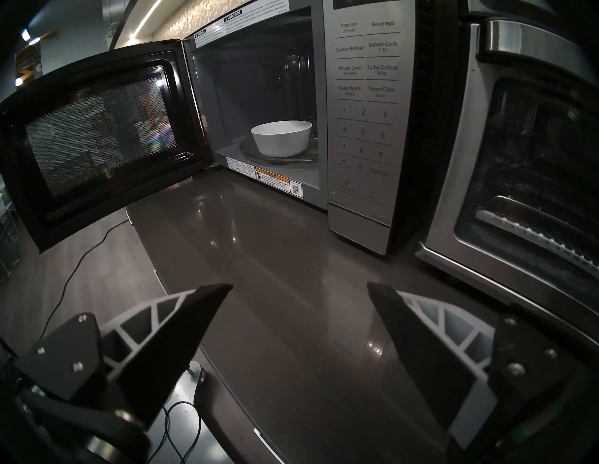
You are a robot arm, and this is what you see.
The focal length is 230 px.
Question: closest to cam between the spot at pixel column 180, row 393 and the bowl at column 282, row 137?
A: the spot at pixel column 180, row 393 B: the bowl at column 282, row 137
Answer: B

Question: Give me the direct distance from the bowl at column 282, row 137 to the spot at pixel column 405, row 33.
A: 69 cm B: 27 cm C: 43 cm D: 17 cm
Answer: B

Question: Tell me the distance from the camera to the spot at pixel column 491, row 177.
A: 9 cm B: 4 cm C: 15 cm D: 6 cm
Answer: C

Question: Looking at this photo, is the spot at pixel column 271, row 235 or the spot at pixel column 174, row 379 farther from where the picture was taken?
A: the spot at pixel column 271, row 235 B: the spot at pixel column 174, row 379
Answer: A

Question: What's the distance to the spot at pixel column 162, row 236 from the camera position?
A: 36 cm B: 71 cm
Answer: A

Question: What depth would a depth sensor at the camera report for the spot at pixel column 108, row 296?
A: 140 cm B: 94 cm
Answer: A

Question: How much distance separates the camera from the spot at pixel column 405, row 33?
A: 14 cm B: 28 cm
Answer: A

